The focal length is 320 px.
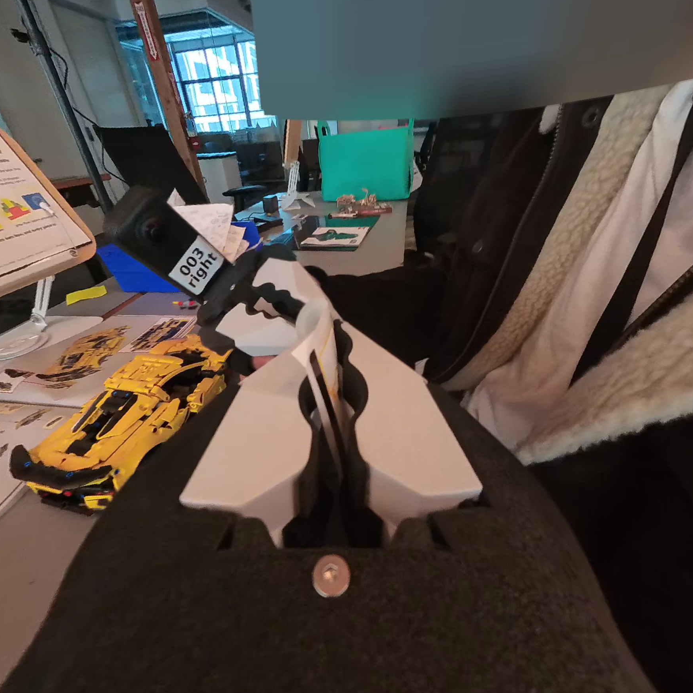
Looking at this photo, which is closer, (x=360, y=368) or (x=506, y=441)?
(x=360, y=368)

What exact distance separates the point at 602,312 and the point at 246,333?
238 millimetres

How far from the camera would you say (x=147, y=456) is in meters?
0.317

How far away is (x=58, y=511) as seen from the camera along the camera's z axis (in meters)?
0.288

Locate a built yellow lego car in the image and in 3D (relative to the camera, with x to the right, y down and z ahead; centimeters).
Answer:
(124, 418), at (-21.9, 7.0, 30.4)

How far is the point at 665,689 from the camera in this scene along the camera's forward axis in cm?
13.3

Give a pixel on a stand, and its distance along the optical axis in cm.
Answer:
[9, 205], 47.8 cm

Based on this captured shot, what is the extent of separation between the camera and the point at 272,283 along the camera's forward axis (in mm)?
196

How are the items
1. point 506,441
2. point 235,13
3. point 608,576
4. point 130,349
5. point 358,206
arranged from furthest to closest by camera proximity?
point 235,13 > point 358,206 > point 130,349 > point 506,441 > point 608,576

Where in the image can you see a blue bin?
[132,266]

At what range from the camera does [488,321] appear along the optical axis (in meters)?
0.311

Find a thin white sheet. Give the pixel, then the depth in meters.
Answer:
[327, 344], 0.107 meters

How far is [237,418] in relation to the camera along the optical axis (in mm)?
82

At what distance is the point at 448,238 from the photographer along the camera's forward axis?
990mm

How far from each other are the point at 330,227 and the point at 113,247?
668mm

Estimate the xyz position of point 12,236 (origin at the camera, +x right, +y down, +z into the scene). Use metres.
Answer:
(-0.504, -0.167, 0.468)

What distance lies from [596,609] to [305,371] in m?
0.080

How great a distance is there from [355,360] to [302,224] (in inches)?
46.25

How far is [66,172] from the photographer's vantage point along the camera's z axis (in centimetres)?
387.3

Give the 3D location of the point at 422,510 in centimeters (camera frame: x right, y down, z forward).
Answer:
(1.5, 3.3, 6.3)

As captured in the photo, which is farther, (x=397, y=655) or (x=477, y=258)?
(x=477, y=258)
